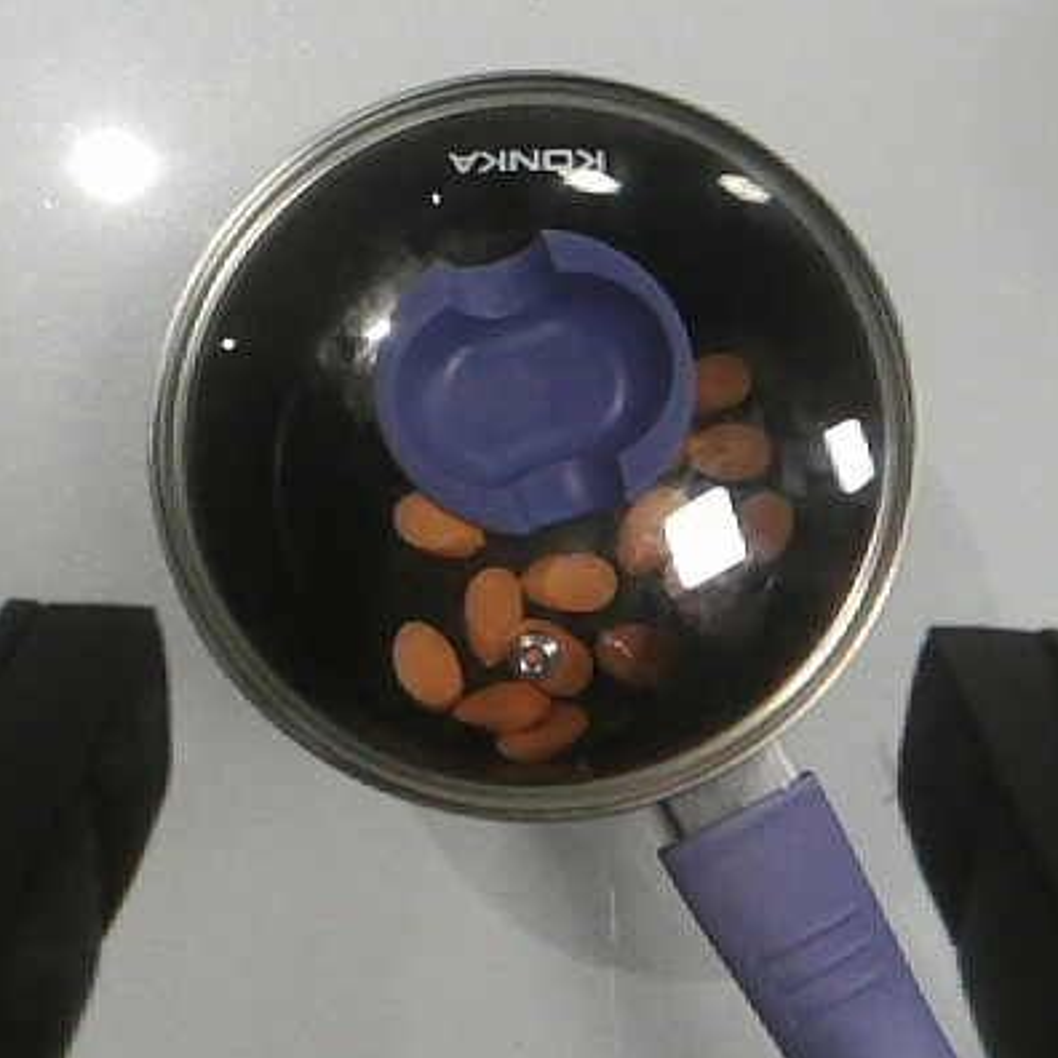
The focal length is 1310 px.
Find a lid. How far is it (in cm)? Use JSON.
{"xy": [538, 426], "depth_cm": 25.0}
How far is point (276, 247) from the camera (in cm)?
30.6
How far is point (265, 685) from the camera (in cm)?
28.4
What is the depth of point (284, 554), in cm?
29.7
